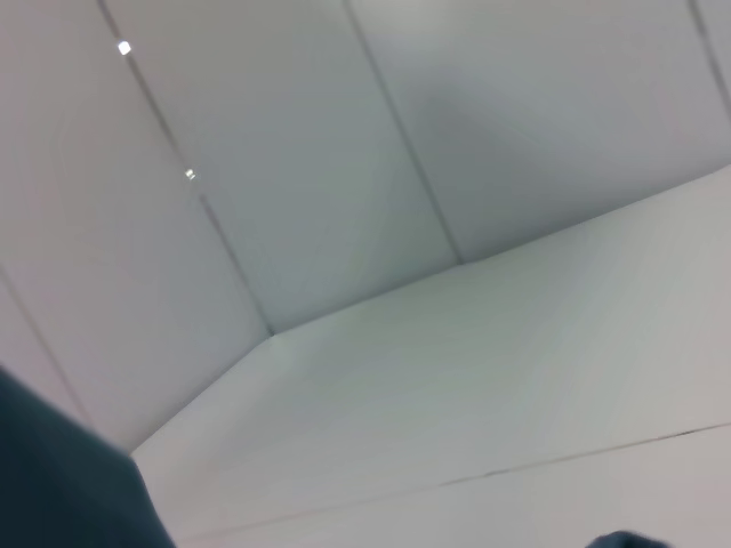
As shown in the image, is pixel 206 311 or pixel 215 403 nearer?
pixel 215 403

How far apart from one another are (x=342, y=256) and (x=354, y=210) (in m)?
0.085

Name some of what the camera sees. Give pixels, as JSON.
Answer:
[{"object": "shirt", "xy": [57, 481]}]

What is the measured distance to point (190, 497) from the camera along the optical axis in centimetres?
66.5

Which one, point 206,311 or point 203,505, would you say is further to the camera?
point 206,311

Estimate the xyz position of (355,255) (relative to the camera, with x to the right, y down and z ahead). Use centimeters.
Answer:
(-2.7, -3.5, 111.6)

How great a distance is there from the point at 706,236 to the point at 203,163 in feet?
2.656

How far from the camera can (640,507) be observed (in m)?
0.337

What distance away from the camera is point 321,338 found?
3.388 ft

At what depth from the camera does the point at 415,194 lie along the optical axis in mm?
1034

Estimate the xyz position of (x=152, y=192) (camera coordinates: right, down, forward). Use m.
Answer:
(-0.357, -0.137, 1.129)

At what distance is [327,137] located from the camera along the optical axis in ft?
3.491

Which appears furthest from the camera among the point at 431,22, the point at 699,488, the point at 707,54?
the point at 431,22

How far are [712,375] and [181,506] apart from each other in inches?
18.68

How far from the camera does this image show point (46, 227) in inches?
37.55

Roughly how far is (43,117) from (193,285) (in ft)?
1.090

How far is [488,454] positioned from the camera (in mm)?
457

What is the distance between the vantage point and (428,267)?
42.09 inches
